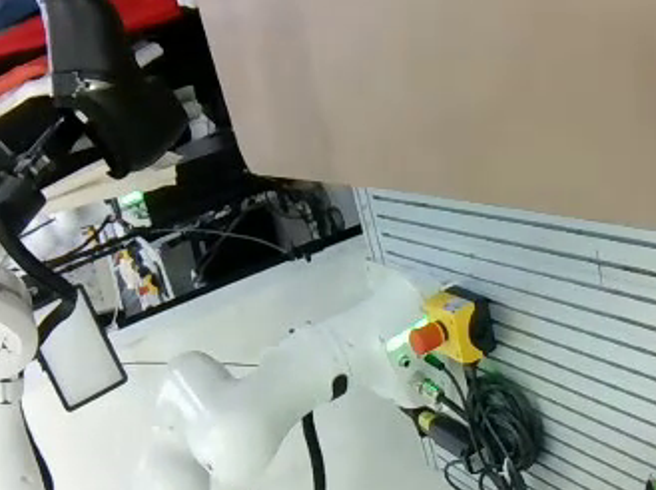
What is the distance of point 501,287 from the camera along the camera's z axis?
87.8cm

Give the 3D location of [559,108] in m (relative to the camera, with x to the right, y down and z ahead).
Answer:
(0.160, -0.098, 0.485)

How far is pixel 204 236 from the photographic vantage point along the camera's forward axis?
152.27 inches

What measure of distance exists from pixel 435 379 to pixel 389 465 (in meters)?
0.46

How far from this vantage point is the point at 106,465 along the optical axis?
1.23 meters

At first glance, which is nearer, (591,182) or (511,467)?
(591,182)

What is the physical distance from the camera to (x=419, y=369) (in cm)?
102.3

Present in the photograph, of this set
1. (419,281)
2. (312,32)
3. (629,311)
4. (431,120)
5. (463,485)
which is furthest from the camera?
(463,485)

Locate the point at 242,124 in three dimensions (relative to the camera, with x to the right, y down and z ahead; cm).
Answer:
(-13.1, -18.0, 107.5)

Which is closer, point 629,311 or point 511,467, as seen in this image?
point 629,311

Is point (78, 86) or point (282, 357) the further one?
point (282, 357)

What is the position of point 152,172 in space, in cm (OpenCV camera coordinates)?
(-52.6, -21.9, 212.1)

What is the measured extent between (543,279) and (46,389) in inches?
35.83

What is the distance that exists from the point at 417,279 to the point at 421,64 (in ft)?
1.65

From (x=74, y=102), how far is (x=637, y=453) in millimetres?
722

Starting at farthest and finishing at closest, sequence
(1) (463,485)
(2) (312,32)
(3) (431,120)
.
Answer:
(1) (463,485)
(2) (312,32)
(3) (431,120)

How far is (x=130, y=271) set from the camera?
11.674ft

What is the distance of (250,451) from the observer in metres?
0.90

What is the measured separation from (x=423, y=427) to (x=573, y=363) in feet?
1.36

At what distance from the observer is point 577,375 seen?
31.51 inches

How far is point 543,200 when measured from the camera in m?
0.54

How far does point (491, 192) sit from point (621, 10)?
0.719ft

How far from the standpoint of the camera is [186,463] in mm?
889
